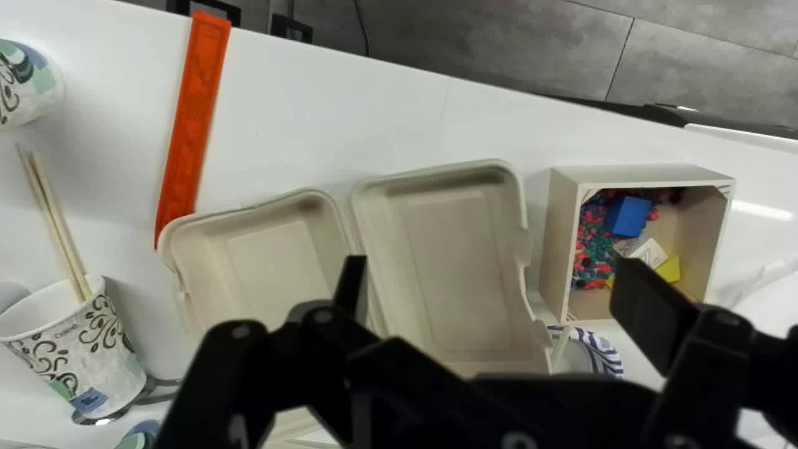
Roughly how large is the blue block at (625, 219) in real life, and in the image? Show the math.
Physical size ≈ 3.6 cm
Endpoints: (621, 235), (632, 196)
Apparent size = √((632 - 621)² + (235 - 196)²) = 41 px
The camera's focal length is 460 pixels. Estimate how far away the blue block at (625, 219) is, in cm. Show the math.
Distance from the camera = focal length × physical size / apparent size = 460 × 3.6 / 41 = 40.4 cm
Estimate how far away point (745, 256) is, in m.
0.458
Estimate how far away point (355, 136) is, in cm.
40.9
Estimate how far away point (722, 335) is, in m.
0.107
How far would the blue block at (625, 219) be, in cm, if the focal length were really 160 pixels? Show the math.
Distance from the camera = focal length × physical size / apparent size = 160 × 3.6 / 41 = 14.0 cm
